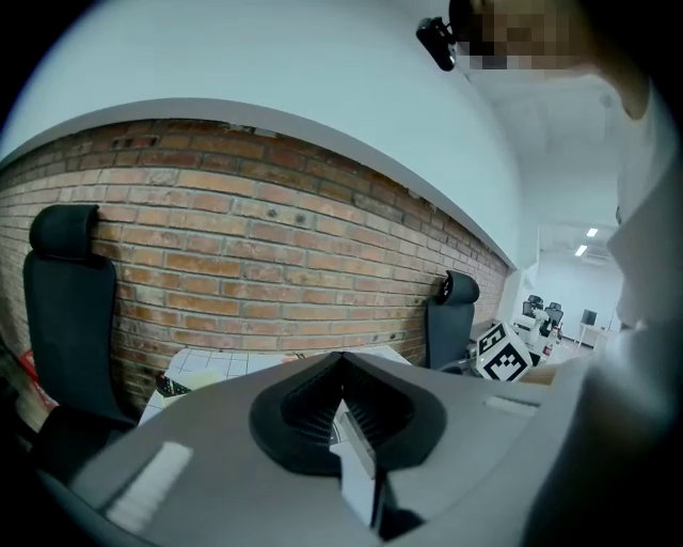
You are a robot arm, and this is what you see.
> please estimate depth for the surface at x=383, y=227
Answer in cm.
58.9
> please estimate depth for the surface at x=399, y=385
Answer in cm.
6.3
> please estimate depth for the surface at x=318, y=197
Answer in cm.
47.0
> please estimate depth for the surface at x=442, y=324
Answer in cm.
68.3
> please estimate depth for the surface at x=391, y=196
Answer in cm.
57.8
